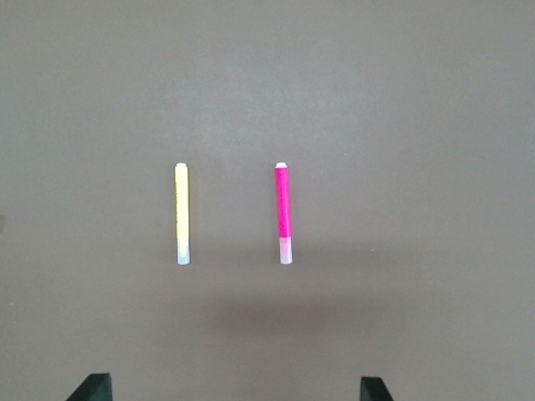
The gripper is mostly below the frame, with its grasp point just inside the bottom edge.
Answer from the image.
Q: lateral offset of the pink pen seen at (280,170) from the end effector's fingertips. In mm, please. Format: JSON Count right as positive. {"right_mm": 32}
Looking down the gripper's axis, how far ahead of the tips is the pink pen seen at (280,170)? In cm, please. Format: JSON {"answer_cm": 40.0}
